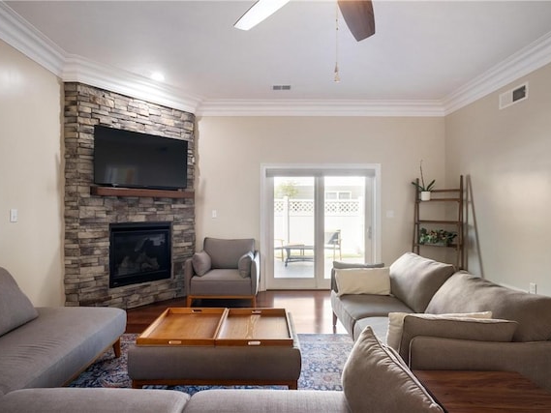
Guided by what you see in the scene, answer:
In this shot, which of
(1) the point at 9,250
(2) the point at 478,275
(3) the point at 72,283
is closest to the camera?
(1) the point at 9,250

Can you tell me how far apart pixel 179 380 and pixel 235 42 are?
282 cm

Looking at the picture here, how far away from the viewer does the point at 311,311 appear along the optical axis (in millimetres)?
3738

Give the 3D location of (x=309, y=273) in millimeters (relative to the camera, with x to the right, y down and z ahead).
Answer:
(519, 1032, 4768)

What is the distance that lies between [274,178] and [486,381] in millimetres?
3726

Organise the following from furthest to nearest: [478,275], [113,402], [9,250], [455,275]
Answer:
[478,275] > [9,250] > [455,275] > [113,402]

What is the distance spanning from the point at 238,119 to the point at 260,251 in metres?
2.03

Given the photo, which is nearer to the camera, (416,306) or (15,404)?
(15,404)

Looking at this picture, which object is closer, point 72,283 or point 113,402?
point 113,402

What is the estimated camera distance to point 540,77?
3.12 m

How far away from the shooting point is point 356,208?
15.7 ft

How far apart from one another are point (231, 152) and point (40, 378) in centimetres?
356

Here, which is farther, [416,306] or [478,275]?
[478,275]

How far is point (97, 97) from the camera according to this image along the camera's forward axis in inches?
138

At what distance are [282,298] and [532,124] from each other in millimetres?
3461

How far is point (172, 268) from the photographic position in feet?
13.9

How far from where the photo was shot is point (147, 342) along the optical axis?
1887 mm

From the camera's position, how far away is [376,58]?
10.7 ft

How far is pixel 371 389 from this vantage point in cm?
106

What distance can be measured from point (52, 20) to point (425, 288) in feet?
12.4

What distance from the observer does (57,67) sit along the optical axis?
322 centimetres

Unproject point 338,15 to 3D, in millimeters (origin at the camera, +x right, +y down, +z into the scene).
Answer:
(506, -1539, 2499)

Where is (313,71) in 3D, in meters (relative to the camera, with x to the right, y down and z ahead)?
(0.43, -1.55, 3.53)
